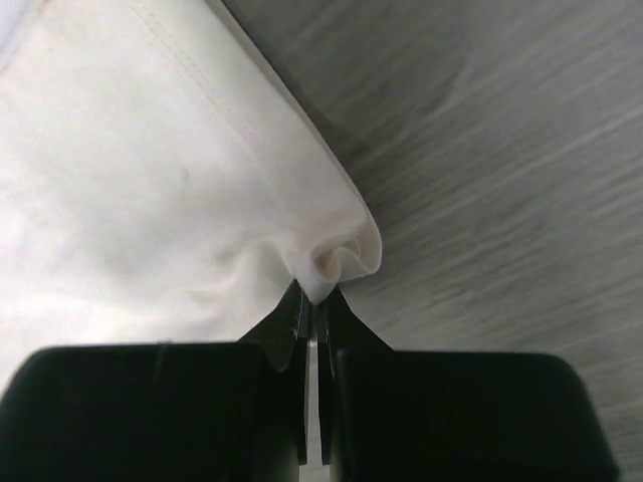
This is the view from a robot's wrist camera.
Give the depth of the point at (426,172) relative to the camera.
around 4.9 in
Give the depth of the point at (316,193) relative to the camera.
around 5.2 in
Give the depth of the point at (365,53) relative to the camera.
around 4.4 in
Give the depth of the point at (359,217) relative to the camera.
around 5.2 in
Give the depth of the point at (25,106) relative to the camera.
around 5.4 in
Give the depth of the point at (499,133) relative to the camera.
around 4.5 in
